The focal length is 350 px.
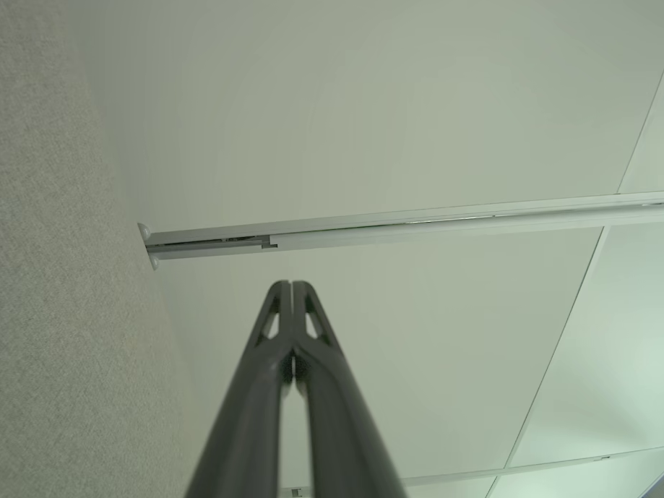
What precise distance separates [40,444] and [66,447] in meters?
0.02

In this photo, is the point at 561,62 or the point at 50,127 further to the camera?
the point at 561,62

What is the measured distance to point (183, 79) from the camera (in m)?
0.59

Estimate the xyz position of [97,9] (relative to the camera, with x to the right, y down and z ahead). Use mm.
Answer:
(-365, -377, 527)

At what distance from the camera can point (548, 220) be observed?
0.81 metres

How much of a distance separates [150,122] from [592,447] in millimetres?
1717

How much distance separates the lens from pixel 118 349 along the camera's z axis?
0.28 m

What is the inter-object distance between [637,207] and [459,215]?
0.40 meters

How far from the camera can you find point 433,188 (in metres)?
0.76

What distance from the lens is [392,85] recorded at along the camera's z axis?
2.136ft

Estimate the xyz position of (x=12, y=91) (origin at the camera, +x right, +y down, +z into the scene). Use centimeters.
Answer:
(-19.5, -9.7, 19.9)

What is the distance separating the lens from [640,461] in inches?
54.13

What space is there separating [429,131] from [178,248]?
1.851ft

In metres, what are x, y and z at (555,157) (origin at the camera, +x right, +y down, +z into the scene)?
(0.451, -0.184, 0.761)

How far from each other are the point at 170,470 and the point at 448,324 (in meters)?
0.75

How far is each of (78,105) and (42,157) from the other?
91 mm

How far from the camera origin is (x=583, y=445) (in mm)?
1280

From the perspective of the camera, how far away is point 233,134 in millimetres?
649

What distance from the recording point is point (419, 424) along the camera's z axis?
44.07 inches

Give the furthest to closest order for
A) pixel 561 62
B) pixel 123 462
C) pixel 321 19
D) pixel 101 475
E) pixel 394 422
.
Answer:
pixel 394 422 > pixel 561 62 > pixel 321 19 > pixel 123 462 > pixel 101 475

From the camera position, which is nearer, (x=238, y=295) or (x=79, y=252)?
(x=79, y=252)

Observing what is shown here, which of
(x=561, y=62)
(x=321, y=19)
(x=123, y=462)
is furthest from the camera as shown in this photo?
(x=561, y=62)

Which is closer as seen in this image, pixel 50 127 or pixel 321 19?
pixel 50 127
